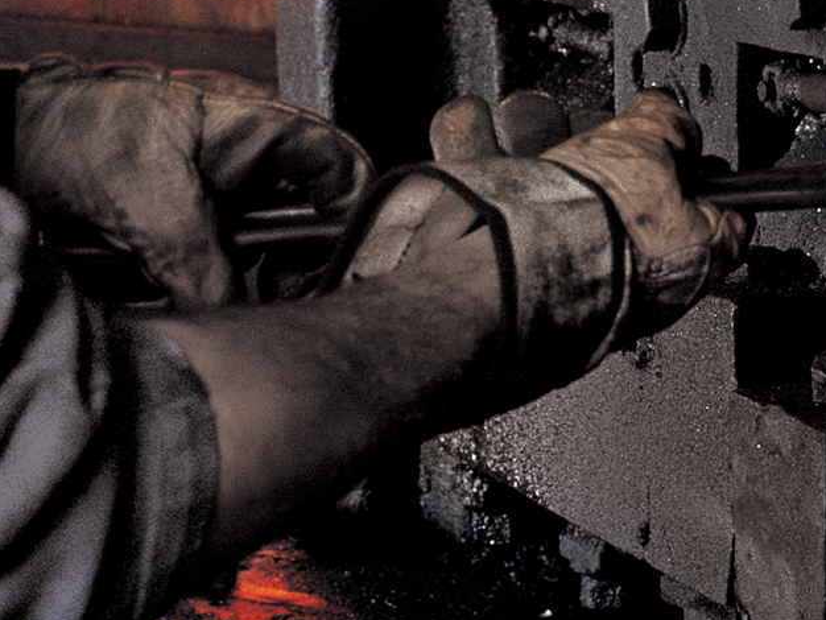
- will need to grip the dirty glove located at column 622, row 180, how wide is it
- 0.13 m
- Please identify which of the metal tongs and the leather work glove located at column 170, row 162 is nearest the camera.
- The metal tongs
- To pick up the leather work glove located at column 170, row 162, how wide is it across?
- 0.13 m
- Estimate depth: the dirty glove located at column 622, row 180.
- 1.49 m
